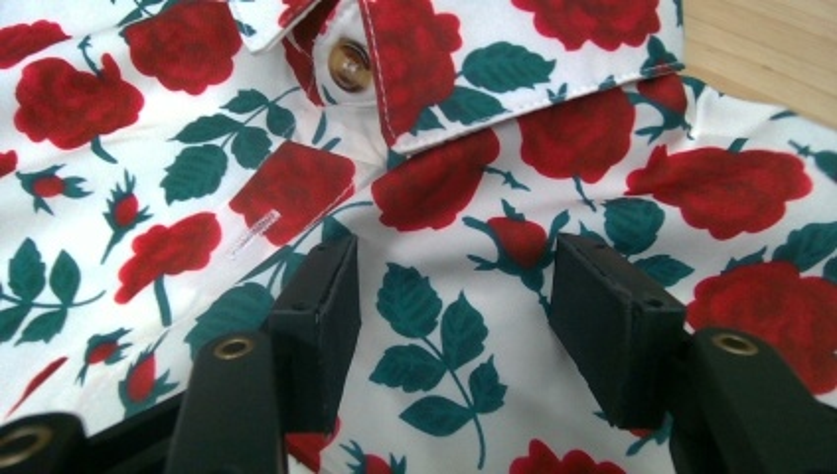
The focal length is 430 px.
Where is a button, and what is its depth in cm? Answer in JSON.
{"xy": [350, 68], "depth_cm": 10.8}
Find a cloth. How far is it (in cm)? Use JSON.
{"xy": [239, 131], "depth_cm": 12.3}
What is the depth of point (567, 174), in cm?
11.0
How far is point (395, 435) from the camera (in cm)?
10.1
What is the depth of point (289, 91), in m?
0.124
